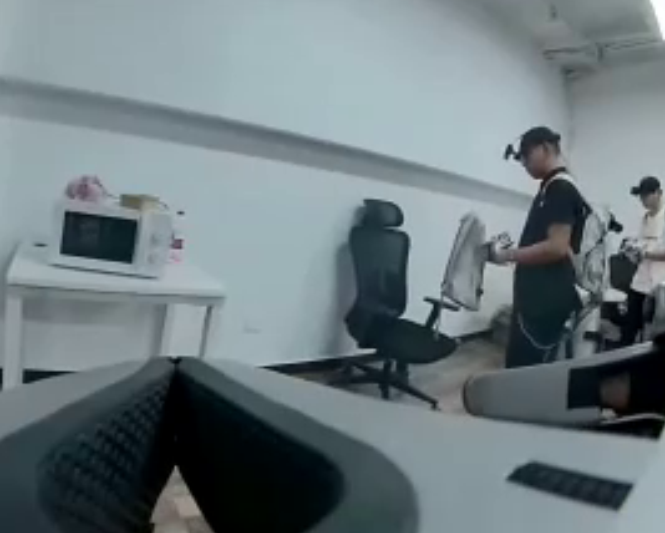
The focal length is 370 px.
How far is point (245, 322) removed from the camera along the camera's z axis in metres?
2.192

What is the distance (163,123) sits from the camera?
1.605 metres

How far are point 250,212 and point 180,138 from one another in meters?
0.574

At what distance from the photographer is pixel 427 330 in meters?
2.481

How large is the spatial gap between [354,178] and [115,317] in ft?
5.518

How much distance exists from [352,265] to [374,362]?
79.3 centimetres

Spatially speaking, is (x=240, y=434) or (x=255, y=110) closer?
(x=240, y=434)

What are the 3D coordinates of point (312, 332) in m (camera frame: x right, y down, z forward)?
(-0.119, 0.427, 2.552)

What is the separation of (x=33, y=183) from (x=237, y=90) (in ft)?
3.627

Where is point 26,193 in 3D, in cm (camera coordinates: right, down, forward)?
(-132.2, -28.0, 125.8)

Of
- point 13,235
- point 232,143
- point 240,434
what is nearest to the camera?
point 240,434

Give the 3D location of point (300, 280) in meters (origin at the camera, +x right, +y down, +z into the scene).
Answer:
(-0.192, 0.085, 2.377)

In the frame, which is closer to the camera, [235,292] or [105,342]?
[105,342]

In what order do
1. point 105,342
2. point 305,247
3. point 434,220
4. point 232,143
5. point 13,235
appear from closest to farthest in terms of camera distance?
1. point 13,235
2. point 105,342
3. point 232,143
4. point 305,247
5. point 434,220

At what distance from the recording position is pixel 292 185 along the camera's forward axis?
218.8 cm

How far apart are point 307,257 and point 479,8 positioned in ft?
8.940

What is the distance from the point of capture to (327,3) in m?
1.959

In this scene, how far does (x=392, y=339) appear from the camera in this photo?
2291 mm

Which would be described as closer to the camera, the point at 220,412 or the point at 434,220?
the point at 220,412

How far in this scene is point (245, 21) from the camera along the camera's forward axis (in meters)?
1.642

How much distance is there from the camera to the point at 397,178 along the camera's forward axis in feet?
9.035

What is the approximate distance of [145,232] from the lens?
1206 millimetres

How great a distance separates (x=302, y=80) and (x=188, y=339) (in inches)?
61.69
